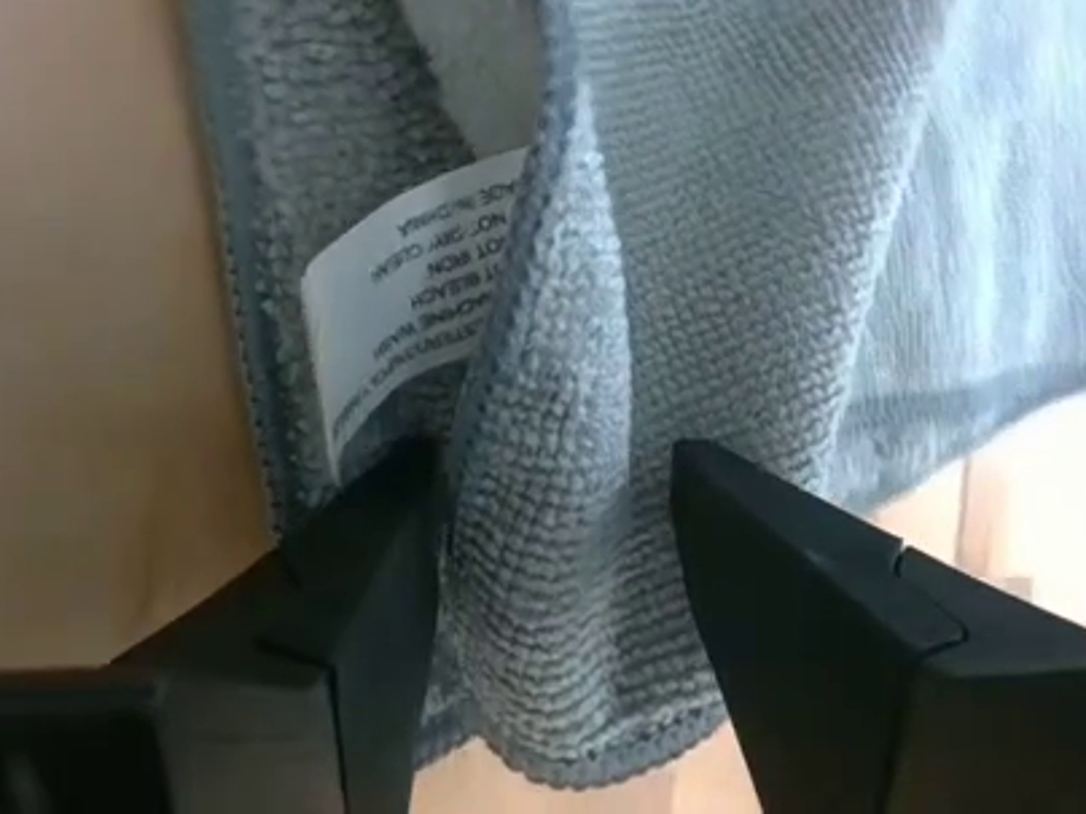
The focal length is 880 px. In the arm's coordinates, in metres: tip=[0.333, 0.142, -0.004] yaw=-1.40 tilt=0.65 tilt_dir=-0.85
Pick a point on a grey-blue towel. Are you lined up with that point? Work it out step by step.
Grey-blue towel: pixel (565, 425)
Where the gripper would land if lowered vertically: (581, 481)
Gap right in the picture ~ -0.011 m
Gap up in the picture ~ 0.009 m
Picture right, in the arm's axes = (cos(yaw), sin(yaw)) = (cos(-1.40), sin(-1.40)) = (0.170, -0.985)
Picture up, in the arm's axes = (-sin(yaw), cos(yaw)) = (0.985, 0.170)
Move = gap right * picture right + gap up * picture up = -0.011 * (0.170, -0.985) + 0.009 * (0.985, 0.170) = (0.007, 0.012) m
New position = tip + move = (0.333, 0.142) + (0.007, 0.012) = (0.340, 0.154) m
Length of the move = sqrt(0.007**2 + 0.012**2) = 0.014 m
Lined up (within 0.02 m)? 0.014 < 0.02, so yes
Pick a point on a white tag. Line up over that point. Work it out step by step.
White tag: pixel (404, 288)
Where the gripper would land if lowered vertically: (581, 481)
Gap right in the picture ~ -0.023 m
Gap up in the picture ~ 0.024 m
Picture right, in the arm's axes = (cos(yaw), sin(yaw)) = (cos(-1.40), sin(-1.40)) = (0.170, -0.985)
Picture up, in the arm's axes = (-sin(yaw), cos(yaw)) = (0.985, 0.170)
Move = gap right * picture right + gap up * picture up = -0.023 * (0.170, -0.985) + 0.024 * (0.985, 0.170) = (0.020, 0.027) m
New position = tip + move = (0.333, 0.142) + (0.020, 0.027) = (0.353, 0.169) m
Length of the move = sqrt(0.020**2 + 0.027**2) = 0.034 m
Lined up to begin with (within 0.02 m)? 0.034 >= 0.02, so no
